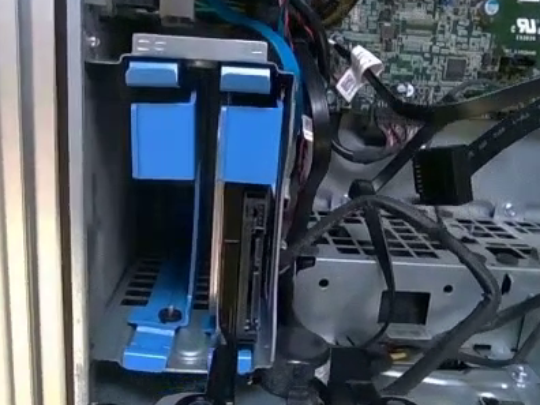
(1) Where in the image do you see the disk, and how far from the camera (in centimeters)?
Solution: 247,262, 20.0 centimetres
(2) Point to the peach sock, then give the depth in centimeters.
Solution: peach sock not visible
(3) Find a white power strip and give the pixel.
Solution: no white power strip in view
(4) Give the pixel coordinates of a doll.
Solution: not in the image
